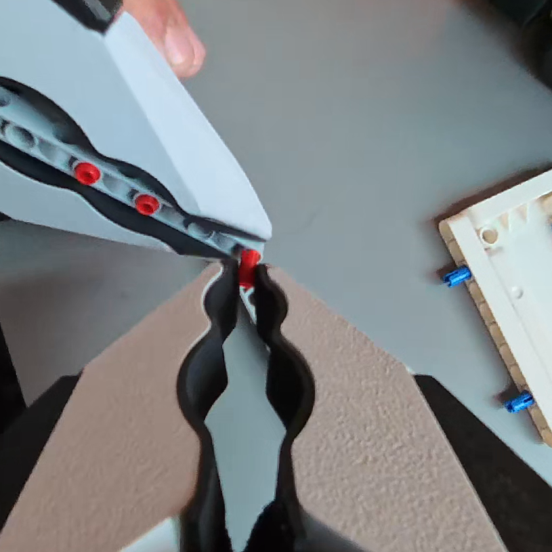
Prompt: Let me know whether the beam at [53, 153] is farther from the camera than 17 centimeters. Write 1 for yes and 0 for no.
Response: 0

Prompt: Depth difference? point [265, 195] vs. point [120, 541]. In cm, please.
Response: 12.9 centimeters

Prompt: Which one is more in the foreground, point [82, 437] or point [50, 374]?
Response: Point [82, 437]

